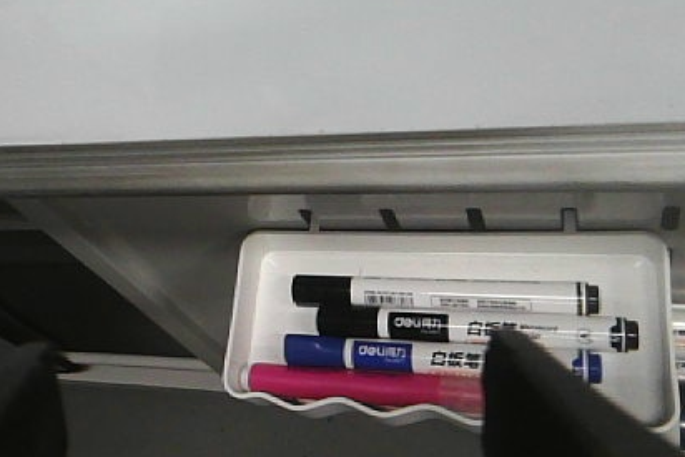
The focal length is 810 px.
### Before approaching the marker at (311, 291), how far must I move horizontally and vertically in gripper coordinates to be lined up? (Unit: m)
Right by 0.026m, down by 0.129m.

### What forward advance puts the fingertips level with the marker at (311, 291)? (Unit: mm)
~266mm.

